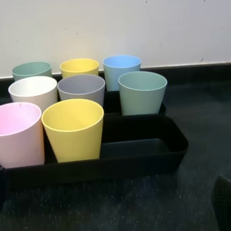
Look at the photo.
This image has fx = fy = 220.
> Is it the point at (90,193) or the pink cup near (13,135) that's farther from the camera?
The point at (90,193), it's more distant.
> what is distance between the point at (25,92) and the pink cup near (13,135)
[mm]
Straight line: 142 mm.
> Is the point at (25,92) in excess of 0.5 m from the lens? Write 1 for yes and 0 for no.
0
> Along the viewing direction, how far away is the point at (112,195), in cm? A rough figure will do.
Roughly 26 cm from the viewpoint.
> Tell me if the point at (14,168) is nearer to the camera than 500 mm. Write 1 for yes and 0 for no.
1
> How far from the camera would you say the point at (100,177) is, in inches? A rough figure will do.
Close to 11 in.
